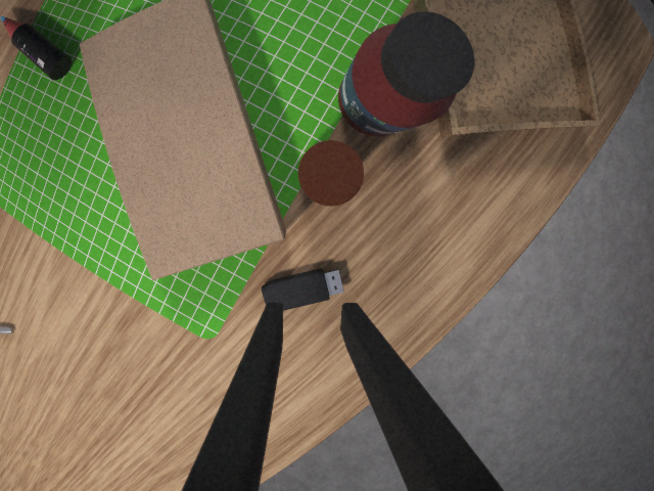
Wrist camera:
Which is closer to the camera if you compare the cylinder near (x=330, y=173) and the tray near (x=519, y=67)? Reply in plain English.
The cylinder is in front.
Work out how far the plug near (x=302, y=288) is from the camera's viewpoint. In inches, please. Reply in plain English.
The plug near (x=302, y=288) sits about 8.2 in away.
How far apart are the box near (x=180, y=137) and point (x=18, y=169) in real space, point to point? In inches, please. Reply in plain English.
It comes to 5.4 in.
